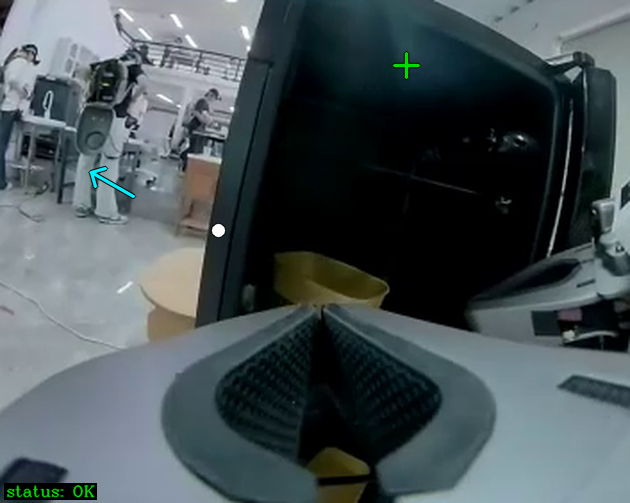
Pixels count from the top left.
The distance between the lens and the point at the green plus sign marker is 0.24 m.
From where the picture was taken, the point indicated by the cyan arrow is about 2.12 m away.
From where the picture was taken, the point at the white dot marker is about 0.21 m away.
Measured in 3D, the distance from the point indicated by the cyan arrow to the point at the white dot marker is 2.90 m.
